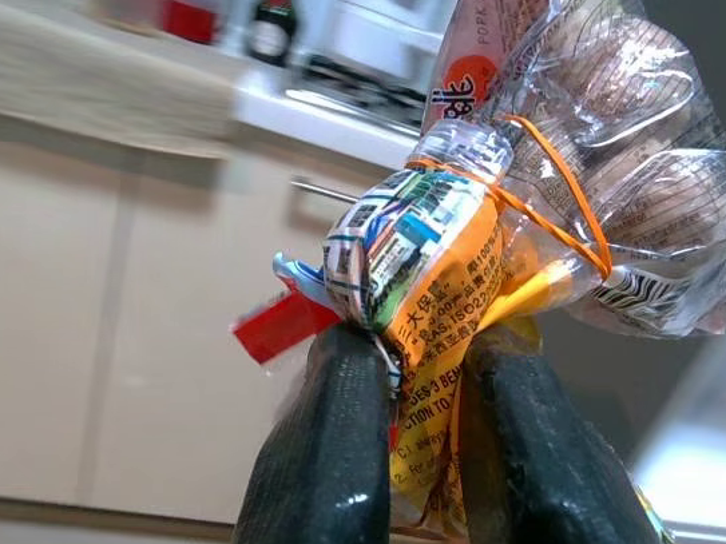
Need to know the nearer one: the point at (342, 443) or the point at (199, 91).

the point at (342, 443)

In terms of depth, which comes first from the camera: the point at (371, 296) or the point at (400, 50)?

the point at (371, 296)

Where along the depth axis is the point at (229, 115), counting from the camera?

about 59.7 cm

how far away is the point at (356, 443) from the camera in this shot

about 6.0 cm

